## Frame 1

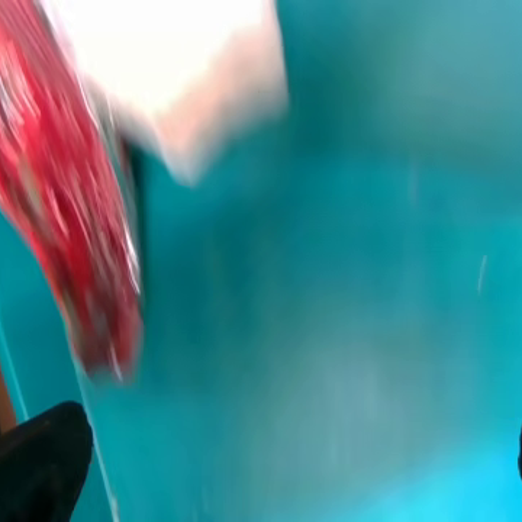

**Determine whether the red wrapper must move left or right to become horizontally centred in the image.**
right

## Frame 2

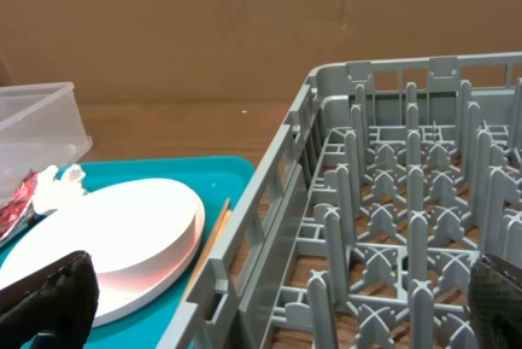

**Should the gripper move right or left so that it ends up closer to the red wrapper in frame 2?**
left

